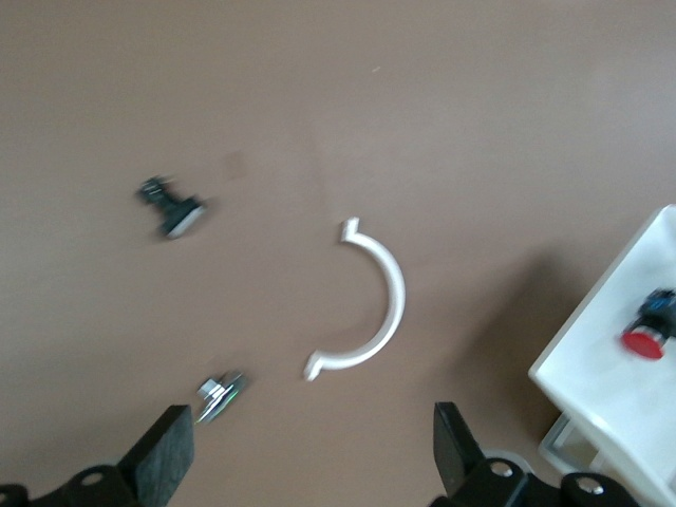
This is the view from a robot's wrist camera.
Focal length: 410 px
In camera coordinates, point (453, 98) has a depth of 543 mm.
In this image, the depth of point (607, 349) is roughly 423 mm.
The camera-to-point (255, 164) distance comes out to 476 mm.
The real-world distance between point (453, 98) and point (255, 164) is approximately 279 mm.
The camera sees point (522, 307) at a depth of 578 mm.
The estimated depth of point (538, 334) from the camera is 586 mm.
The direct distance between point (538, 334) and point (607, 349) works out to 164 mm.
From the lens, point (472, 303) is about 556 mm away.
